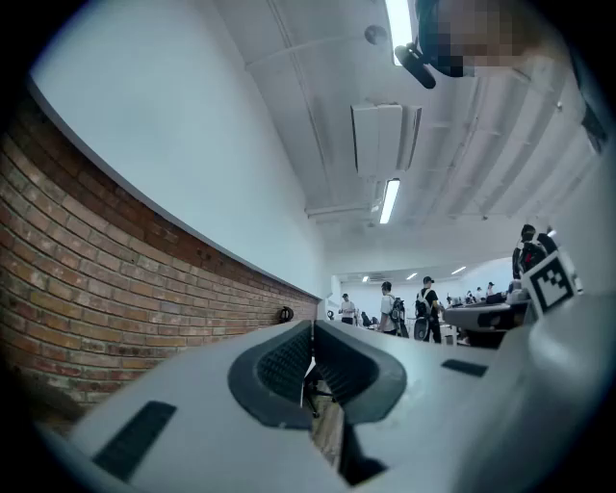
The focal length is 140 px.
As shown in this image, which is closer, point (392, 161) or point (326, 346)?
point (326, 346)

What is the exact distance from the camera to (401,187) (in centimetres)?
251.0

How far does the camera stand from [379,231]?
3850 millimetres

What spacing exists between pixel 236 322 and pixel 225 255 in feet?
1.725

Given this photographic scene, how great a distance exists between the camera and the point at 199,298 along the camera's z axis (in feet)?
2.355

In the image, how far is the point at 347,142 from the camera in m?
1.782

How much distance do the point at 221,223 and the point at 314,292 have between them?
7.696ft

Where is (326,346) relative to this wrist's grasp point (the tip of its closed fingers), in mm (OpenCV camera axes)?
(4, 14, -23)

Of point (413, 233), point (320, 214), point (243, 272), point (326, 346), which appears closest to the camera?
point (326, 346)

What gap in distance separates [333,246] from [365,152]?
2871 mm

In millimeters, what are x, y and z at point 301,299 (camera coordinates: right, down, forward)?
(-146, 943, 2473)

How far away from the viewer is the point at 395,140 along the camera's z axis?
1240mm

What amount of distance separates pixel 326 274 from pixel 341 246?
0.896 meters

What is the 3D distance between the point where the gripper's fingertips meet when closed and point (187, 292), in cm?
89.9

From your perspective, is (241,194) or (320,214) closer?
(241,194)

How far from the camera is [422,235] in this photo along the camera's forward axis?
347.2 cm

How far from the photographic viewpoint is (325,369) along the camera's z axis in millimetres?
84

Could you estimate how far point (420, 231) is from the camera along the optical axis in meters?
3.520

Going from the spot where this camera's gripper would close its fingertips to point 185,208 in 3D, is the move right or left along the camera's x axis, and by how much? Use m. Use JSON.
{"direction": "left", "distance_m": 0.616}

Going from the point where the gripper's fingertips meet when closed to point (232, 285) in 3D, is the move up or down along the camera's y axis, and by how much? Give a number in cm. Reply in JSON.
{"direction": "down", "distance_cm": 24.0}

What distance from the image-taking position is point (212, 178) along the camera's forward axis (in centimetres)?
71.5

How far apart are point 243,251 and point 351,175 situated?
7.341 feet

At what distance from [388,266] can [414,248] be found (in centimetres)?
91.0

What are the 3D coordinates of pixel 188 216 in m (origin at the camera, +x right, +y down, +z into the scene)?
(-0.599, -0.153, 0.576)

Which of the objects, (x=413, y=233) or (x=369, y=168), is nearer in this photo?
(x=369, y=168)

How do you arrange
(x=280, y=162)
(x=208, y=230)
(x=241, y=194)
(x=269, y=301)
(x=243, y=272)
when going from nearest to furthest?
(x=208, y=230), (x=241, y=194), (x=243, y=272), (x=269, y=301), (x=280, y=162)

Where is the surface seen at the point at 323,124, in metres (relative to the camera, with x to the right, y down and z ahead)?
(0.187, -1.643, 1.579)
